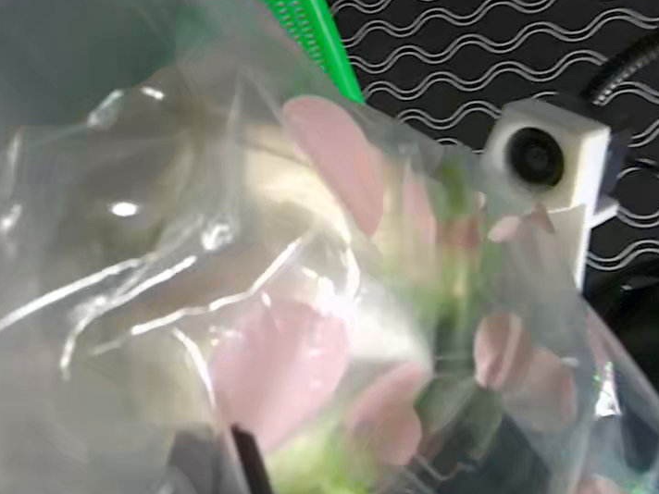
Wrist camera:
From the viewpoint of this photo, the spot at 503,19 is 80.7 cm away.
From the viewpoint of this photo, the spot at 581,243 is 26.3 cm away.
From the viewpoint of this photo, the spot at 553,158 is 25.0 cm away.
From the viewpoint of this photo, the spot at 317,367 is 15.4 cm away.
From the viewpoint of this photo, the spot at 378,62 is 86.5 cm away.
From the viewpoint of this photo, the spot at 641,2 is 75.8 cm away.
